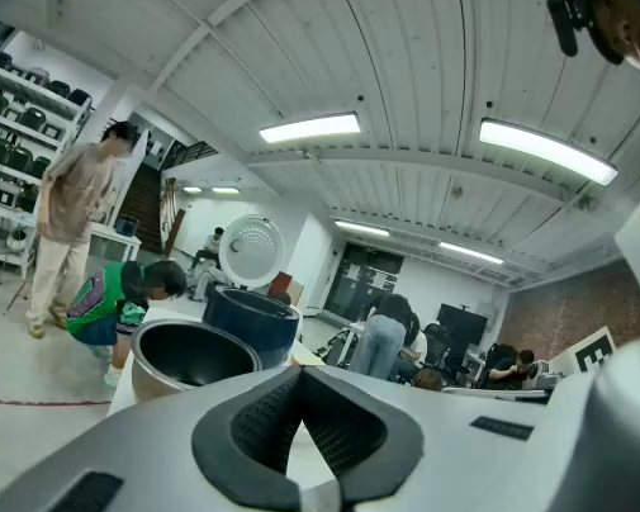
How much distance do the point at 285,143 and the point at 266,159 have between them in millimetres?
524

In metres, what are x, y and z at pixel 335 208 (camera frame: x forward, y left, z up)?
(4.525, -0.368, 1.133)

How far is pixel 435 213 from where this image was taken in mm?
3121

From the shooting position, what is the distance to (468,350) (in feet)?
11.91

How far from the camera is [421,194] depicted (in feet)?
9.20

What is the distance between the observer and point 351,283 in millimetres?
5226

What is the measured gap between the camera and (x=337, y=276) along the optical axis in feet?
17.71

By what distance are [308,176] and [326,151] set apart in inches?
38.91

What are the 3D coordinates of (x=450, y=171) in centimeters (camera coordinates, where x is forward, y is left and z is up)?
(187.4, -146.2, 95.2)

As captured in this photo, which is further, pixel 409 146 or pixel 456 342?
pixel 456 342

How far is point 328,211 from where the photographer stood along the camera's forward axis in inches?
179.51

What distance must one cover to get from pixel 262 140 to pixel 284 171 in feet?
2.81

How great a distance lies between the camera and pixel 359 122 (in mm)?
1528

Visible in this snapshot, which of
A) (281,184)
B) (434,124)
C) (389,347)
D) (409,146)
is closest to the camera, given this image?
(389,347)

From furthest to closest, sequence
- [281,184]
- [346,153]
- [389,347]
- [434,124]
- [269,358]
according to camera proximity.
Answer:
[281,184]
[346,153]
[434,124]
[389,347]
[269,358]

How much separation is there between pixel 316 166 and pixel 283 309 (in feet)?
9.87

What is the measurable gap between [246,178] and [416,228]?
4031 mm

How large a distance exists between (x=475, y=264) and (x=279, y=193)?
15.895 ft

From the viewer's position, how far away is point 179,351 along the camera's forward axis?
0.31 m

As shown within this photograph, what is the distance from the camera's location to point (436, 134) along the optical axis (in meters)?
1.70

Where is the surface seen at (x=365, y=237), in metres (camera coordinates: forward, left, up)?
(5.054, -1.211, 0.493)

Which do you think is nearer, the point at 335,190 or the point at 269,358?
the point at 269,358

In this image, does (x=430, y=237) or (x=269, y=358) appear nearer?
(x=269, y=358)
